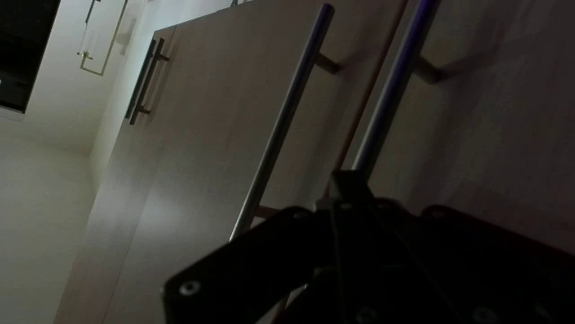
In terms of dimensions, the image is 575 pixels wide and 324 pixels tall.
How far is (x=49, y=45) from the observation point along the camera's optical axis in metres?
3.770

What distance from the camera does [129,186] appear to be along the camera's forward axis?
0.695 metres

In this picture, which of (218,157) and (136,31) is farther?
(136,31)

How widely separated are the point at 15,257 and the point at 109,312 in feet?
10.389

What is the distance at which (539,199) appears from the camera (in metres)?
0.136

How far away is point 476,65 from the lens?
0.172 m

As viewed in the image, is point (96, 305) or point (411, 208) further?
point (96, 305)

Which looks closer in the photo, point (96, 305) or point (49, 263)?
point (96, 305)

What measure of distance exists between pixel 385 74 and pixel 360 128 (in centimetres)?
4.0

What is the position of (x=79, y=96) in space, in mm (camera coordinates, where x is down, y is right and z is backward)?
(-799, -2551, -4005)

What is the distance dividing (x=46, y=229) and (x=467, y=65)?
3968mm

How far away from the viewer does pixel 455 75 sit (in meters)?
0.180

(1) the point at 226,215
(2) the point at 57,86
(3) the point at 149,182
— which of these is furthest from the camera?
(2) the point at 57,86

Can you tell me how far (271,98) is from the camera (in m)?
0.330

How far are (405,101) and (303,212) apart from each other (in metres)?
0.118

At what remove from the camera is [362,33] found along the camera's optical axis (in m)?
0.250

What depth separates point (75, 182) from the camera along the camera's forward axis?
385.3cm

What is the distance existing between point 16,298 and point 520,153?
358.1cm

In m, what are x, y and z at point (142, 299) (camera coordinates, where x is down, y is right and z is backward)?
(0.192, -0.207, -0.462)

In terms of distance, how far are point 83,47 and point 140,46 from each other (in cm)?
93.7

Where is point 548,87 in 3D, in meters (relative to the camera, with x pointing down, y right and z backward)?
(-0.033, 0.113, -0.144)

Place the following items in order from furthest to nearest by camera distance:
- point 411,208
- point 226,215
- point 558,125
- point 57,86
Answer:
1. point 57,86
2. point 226,215
3. point 411,208
4. point 558,125

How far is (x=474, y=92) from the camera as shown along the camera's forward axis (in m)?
0.170
